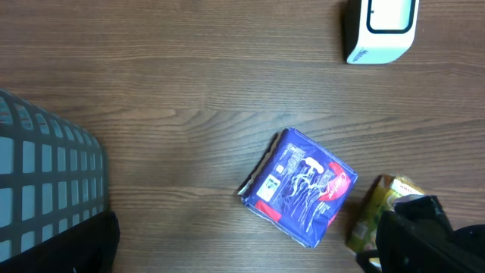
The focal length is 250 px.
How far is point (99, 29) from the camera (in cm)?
40.8
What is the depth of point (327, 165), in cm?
34.3
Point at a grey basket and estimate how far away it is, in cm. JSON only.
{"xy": [53, 155], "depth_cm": 23.1}
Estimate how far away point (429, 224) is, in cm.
26.2
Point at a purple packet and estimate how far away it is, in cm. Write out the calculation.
Position in the image: (295, 190)
Edge pixels: (274, 224), (324, 149)
Apparent size = √((324 - 274)² + (224 - 149)²) = 90 px
Physical size ≈ 12.5 cm
Distance from the camera = focal length · physical size / apparent size = 250 · 12.5 / 90 = 34.7 cm
